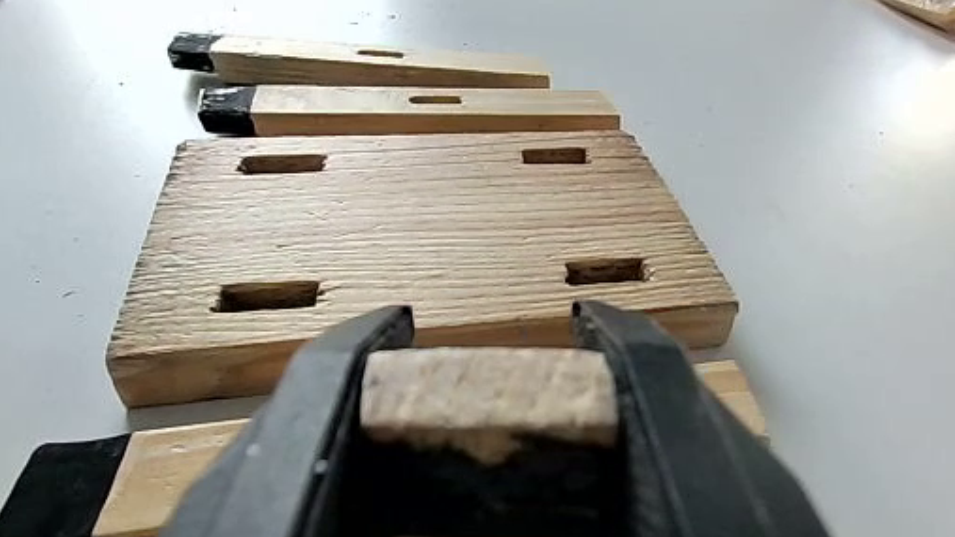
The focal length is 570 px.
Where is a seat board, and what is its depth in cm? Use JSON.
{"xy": [428, 242], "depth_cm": 23.3}
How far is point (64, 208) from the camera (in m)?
0.267
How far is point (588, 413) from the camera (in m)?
0.067
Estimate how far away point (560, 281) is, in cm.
22.4
